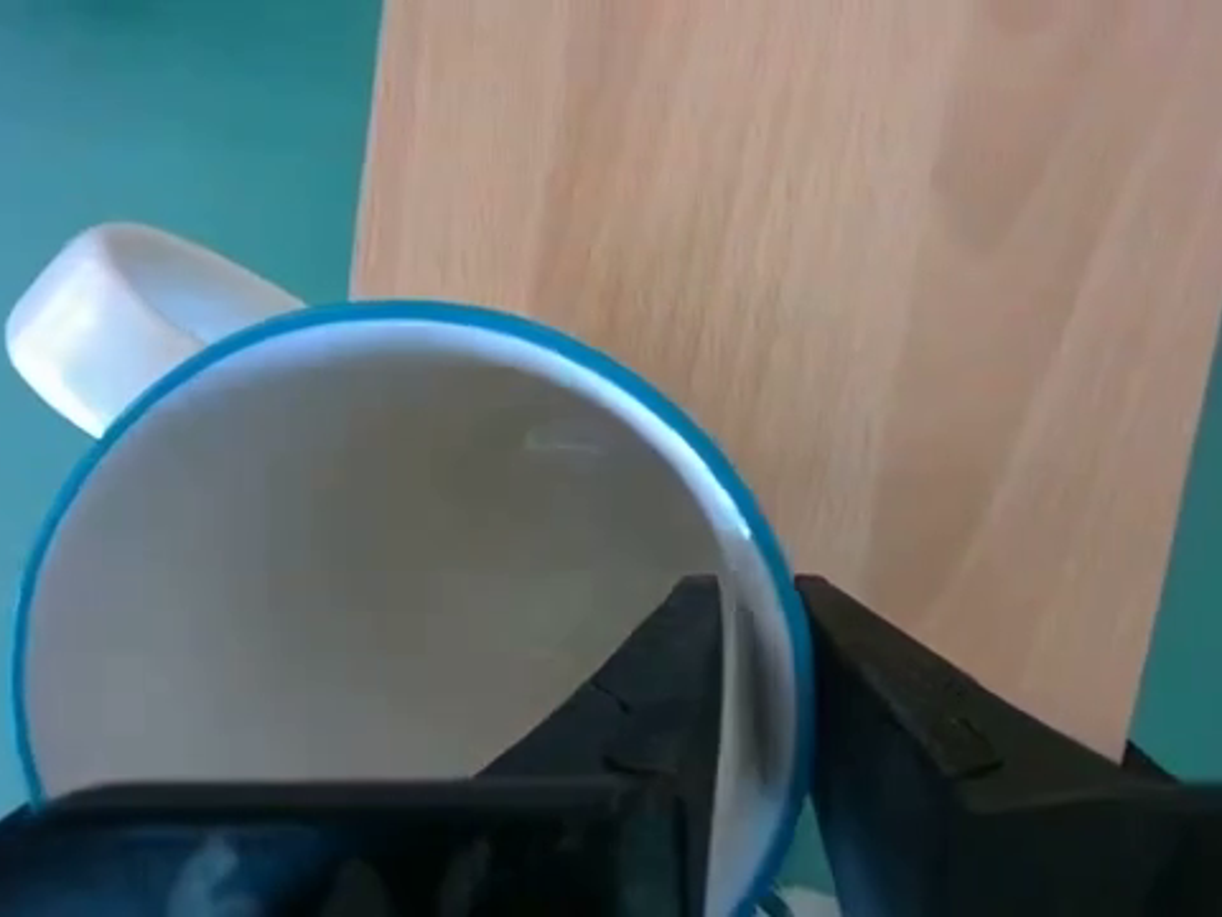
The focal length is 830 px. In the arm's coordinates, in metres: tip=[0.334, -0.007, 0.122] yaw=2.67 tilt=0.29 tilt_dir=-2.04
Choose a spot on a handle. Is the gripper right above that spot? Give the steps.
Handle: pixel (100, 304)
Going straight down, the gripper lands at: (755, 610)
Offset right in the picture ≈ -0.082 m
Offset up in the picture ≈ 0.040 m
Picture right, in the arm's axes = (cos(yaw), sin(yaw)) = (cos(2.67), sin(2.67)) = (-0.891, 0.454)
Picture up, in the arm's axes = (-sin(yaw), cos(yaw)) = (-0.454, -0.891)
Move = offset right × picture right + offset up × picture up = -0.082 × (-0.891, 0.454) + 0.040 × (-0.454, -0.891) = (0.055, -0.073) m
New position = tip + move = (0.334, -0.007) + (0.055, -0.073) = (0.389, -0.080) m
Length of the move = √(0.055² + (-0.073)²) = 0.091 m
Lined up (within 0.02 m)? 0.091 ≥ 0.02, so no
